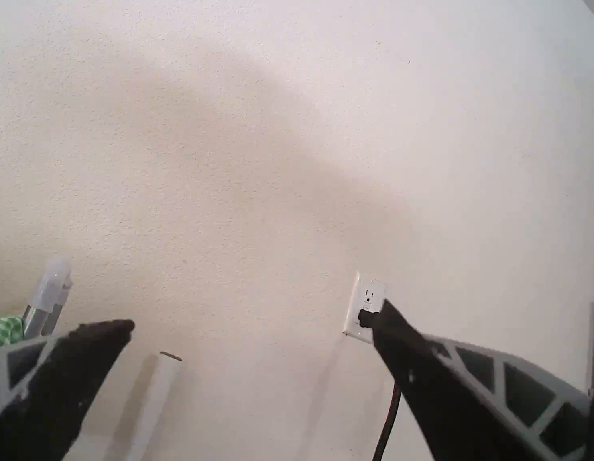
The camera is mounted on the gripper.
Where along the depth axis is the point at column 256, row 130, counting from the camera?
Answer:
approx. 66.9cm
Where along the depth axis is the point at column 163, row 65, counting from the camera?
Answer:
approx. 60.4cm
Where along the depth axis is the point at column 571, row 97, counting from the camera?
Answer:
approx. 137.7cm
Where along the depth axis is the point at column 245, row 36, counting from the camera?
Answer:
approx. 69.8cm
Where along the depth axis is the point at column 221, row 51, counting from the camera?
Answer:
approx. 66.6cm
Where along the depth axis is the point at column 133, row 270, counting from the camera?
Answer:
approx. 52.0cm
